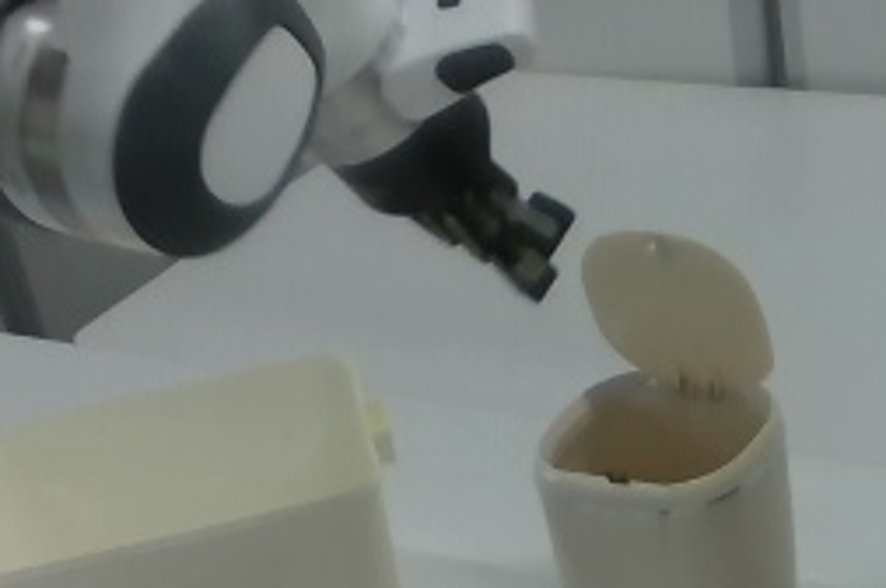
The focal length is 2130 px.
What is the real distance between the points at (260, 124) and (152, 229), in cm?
5.8
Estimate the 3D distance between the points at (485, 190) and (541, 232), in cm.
3.3
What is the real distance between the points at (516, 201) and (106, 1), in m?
0.248
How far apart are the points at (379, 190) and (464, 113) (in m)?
0.051
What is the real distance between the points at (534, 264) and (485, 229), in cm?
2.9
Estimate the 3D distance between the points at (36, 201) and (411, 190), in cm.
18.7
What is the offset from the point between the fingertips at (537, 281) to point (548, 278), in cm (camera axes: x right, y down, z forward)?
0.7, 0.0, -1.5
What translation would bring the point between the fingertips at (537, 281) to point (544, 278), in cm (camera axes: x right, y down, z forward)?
0.5, 0.0, -1.6
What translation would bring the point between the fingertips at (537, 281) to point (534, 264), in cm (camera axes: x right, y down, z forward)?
0.5, 0.2, -7.7
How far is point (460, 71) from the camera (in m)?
0.902
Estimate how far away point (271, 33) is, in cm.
80.7
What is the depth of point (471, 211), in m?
1.000
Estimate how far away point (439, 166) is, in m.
0.951
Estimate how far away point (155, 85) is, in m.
0.785
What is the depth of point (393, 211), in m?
0.973
